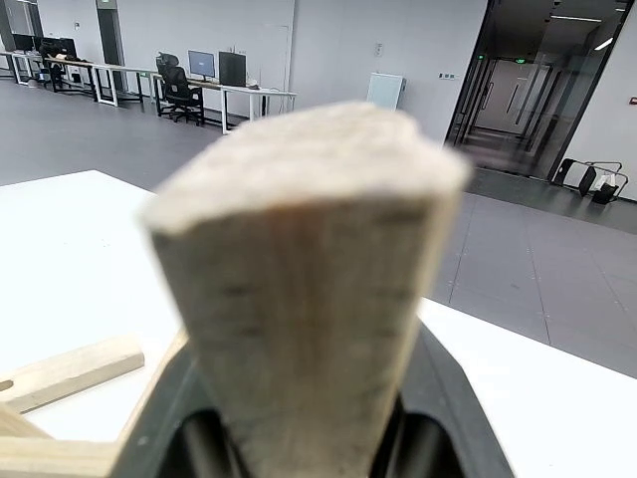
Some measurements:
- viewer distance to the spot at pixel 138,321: 324 mm.
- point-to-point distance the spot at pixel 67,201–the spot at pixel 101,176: 139 mm.
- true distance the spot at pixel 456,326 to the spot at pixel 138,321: 370 mm.
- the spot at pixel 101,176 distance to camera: 655 mm.
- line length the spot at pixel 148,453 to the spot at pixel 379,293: 48 mm.
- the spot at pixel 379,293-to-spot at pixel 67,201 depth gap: 495 mm.
